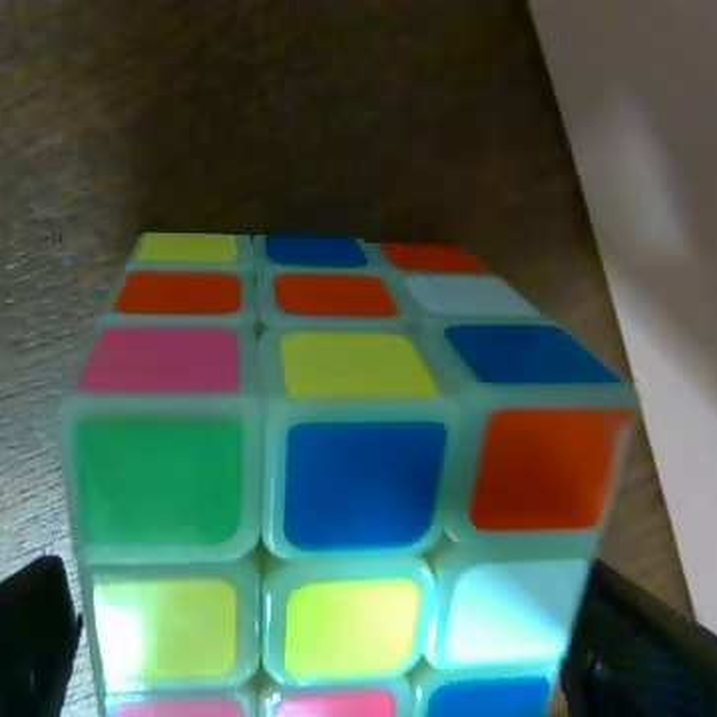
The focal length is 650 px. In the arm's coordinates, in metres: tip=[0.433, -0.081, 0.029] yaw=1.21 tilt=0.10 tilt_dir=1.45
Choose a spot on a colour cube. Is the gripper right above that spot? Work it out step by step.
Colour cube: at (345, 431)
Spot straight below the gripper: (312, 589)
Error right in the picture ≈ 0.002 m
Error up in the picture ≈ 0.038 m
Picture right, in the arm's axes = (cos(yaw), sin(yaw)) = (cos(1.21), sin(1.21)) = (0.353, 0.936)
Picture up, in the arm's axes = (-sin(yaw), cos(yaw)) = (-0.936, 0.353)
Move = error right * picture right + error up * picture up = 0.002 * (0.353, 0.936) + 0.038 * (-0.936, 0.353) = (-0.035, 0.015) m
Goal = tip + move = (0.433, -0.081) + (-0.035, 0.015) = (0.398, -0.066) m
Distance to move = sqrt((-0.035)^2 + 0.015^2) = 0.038 m
Lined up (within 0.02 m)? 0.038 >= 0.02, so no
